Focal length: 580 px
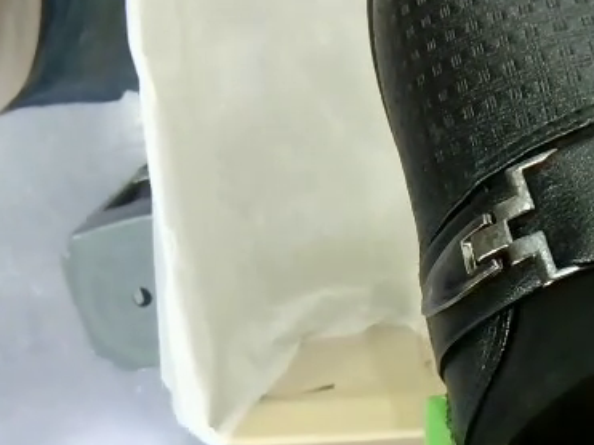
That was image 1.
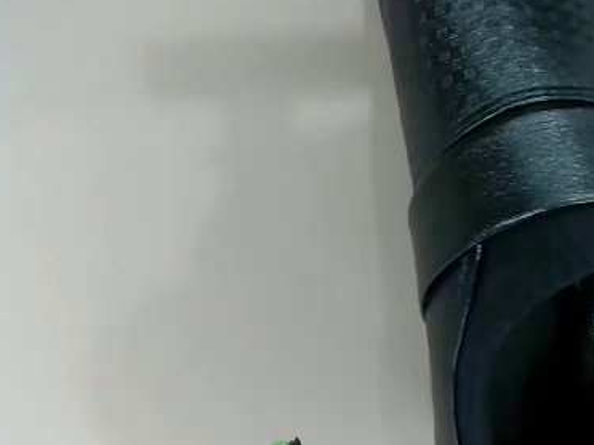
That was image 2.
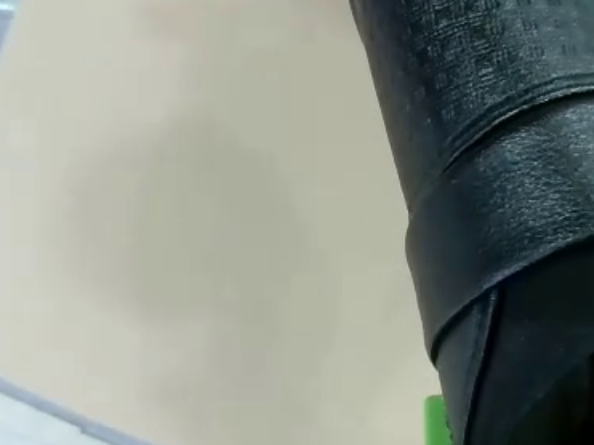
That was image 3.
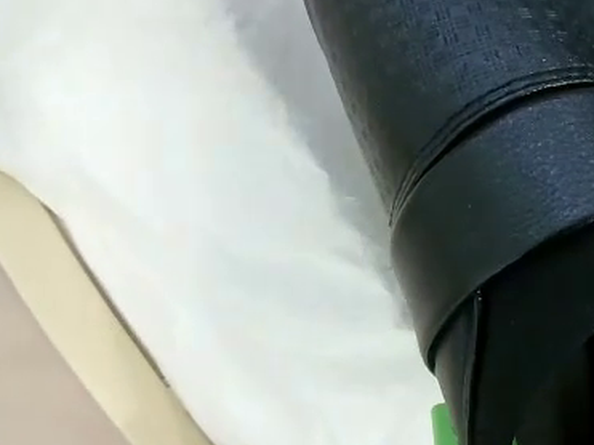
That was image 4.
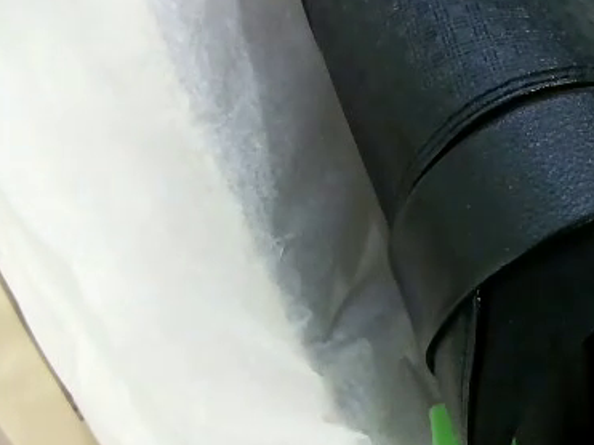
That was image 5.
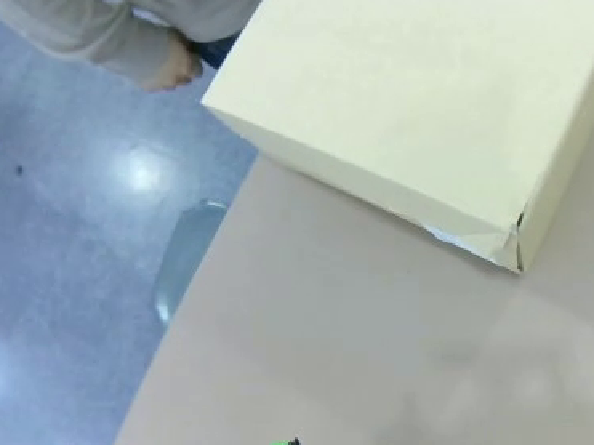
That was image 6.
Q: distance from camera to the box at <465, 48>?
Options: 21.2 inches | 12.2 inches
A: 12.2 inches
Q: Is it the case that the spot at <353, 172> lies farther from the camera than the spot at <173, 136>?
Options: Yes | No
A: No
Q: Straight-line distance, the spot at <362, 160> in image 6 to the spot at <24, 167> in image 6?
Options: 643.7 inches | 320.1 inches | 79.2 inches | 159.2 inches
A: 79.2 inches
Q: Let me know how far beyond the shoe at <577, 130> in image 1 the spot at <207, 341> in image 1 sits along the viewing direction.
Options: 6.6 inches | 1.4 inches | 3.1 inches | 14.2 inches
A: 6.6 inches
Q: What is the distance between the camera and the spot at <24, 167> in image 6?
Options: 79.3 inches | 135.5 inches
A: 79.3 inches
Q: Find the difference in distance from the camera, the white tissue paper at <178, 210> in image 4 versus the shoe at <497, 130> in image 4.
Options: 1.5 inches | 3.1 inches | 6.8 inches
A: 6.8 inches
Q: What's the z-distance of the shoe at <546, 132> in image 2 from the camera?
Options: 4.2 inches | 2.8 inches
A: 4.2 inches
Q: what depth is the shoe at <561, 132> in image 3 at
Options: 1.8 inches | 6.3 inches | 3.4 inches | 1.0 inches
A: 3.4 inches
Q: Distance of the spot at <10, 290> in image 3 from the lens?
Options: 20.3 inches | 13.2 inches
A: 13.2 inches
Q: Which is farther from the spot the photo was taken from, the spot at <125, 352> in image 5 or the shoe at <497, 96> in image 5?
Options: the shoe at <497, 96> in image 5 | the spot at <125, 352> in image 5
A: the spot at <125, 352> in image 5
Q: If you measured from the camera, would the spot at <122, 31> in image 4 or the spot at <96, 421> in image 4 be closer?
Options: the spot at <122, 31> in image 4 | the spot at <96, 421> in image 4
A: the spot at <122, 31> in image 4
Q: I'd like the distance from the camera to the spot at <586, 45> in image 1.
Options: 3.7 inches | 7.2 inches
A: 3.7 inches
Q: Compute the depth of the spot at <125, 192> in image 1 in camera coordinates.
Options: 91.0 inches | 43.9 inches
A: 43.9 inches
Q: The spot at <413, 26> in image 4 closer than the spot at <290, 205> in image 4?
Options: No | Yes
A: Yes
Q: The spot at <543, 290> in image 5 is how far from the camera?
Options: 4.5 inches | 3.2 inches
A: 3.2 inches
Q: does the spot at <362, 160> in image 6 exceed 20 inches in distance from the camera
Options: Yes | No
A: No
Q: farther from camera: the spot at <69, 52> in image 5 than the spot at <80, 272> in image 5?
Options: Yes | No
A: No
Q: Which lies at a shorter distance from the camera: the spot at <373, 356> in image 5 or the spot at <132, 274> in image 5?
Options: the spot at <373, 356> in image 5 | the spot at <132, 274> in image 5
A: the spot at <373, 356> in image 5
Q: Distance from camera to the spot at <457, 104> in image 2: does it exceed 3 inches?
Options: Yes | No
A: Yes
